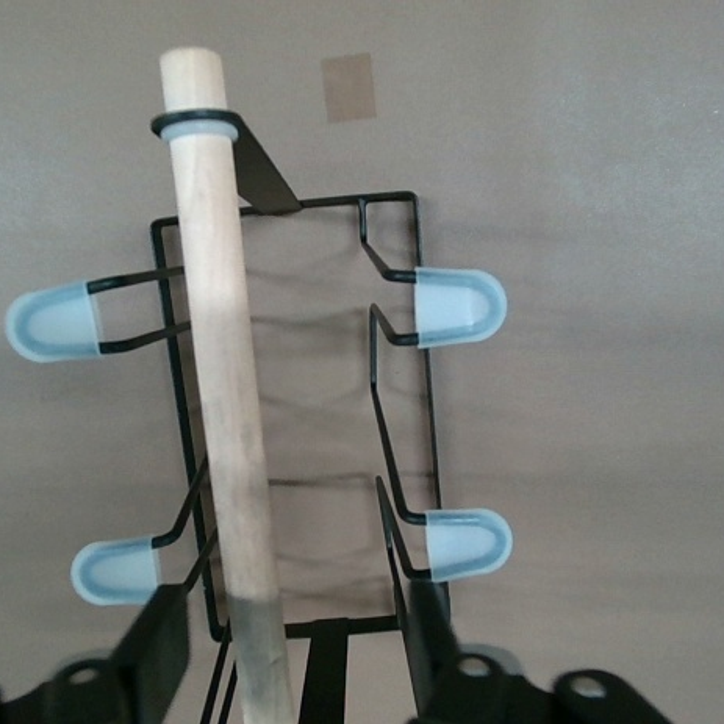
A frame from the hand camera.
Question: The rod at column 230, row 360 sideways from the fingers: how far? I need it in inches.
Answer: left 0.6

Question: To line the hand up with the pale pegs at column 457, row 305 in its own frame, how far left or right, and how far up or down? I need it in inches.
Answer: right 1.7, then up 3.3

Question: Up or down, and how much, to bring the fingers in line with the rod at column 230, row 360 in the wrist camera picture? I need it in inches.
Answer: up 2.7

